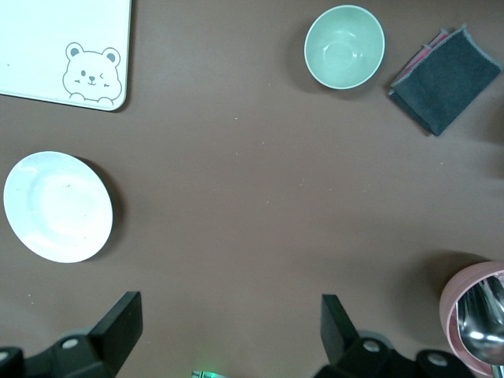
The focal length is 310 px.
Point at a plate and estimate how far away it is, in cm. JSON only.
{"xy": [57, 200], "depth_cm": 60.8}
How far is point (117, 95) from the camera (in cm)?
55.9
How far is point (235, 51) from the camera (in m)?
0.525
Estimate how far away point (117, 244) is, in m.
0.626
